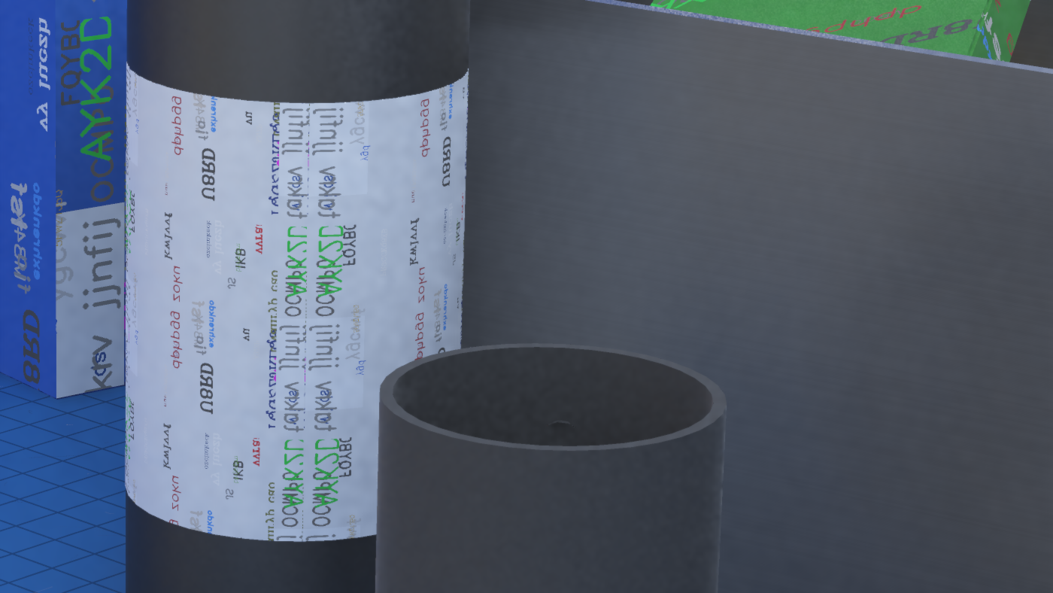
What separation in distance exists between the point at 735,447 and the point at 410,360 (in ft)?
0.30

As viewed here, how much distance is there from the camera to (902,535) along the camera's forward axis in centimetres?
101.4

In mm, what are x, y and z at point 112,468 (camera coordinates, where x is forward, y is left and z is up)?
(1176, 124, -51)

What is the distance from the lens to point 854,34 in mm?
1122

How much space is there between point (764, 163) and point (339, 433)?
12.9cm

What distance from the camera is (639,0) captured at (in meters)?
1.32

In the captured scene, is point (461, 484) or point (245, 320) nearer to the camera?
point (461, 484)

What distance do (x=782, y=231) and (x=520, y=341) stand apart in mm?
89

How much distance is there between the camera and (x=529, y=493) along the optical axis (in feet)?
2.80

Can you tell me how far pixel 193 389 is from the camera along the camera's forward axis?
1.00 meters

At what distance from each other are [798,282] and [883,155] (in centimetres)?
4.3

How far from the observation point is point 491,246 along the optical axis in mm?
1061

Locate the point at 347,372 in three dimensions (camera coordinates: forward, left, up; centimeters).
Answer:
(99.5, 4.5, -1.9)

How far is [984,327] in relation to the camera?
98.8 cm

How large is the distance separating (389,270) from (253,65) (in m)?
0.06

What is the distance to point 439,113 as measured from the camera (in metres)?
0.99

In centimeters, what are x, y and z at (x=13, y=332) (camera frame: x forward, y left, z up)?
(125.1, 16.3, -1.1)

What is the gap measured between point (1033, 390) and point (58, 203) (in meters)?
0.36

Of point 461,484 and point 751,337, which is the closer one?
point 461,484

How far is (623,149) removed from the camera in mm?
1032
